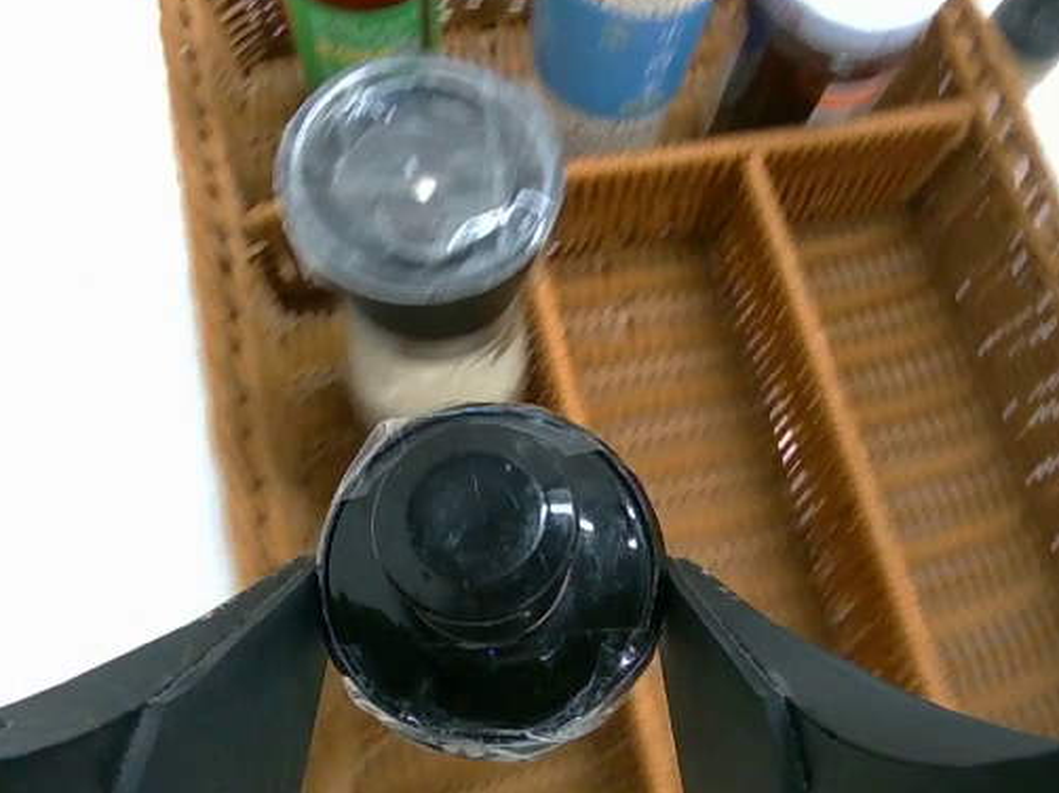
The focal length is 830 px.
I'd like to know the width of the black-capped shaker located at (494, 576). Measure in meters.

about 0.056 metres

Camera distance of the black-capped shaker located at (494, 576)? Measure in meters.

about 0.121 metres

Looking at this photo, what's the depth of the wicker tray located at (914, 391)? Measure in meters.

about 0.321 metres

